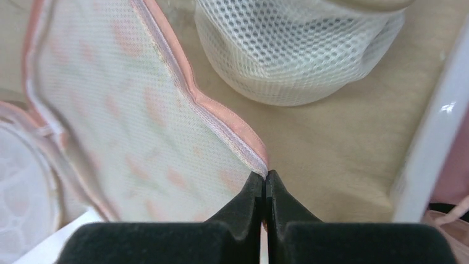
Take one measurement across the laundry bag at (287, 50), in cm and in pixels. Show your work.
Real span ≈ 15.0 cm
Endpoints: (204, 50), (386, 50)
Span in pixels = 386 - 204 = 182 px
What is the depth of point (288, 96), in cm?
21.5
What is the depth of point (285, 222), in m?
0.077
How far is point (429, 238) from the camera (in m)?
0.033
